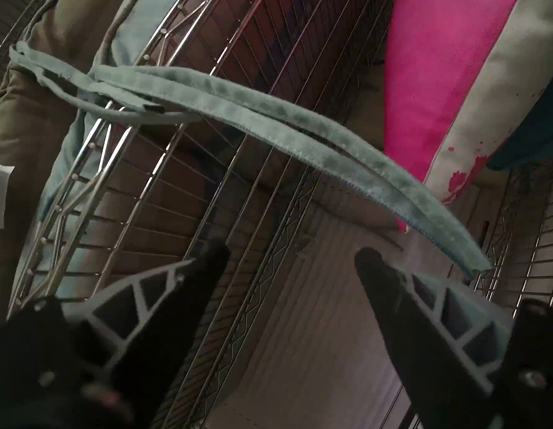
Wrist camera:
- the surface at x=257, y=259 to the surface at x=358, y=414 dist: 17.5 inches.
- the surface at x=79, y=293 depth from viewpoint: 7.8 inches.
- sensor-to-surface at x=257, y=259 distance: 20.2 inches.
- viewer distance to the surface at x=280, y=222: 21.1 inches.
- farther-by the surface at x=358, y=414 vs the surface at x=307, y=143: 20.8 inches.
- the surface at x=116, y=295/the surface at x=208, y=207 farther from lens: The surface at x=208, y=207.
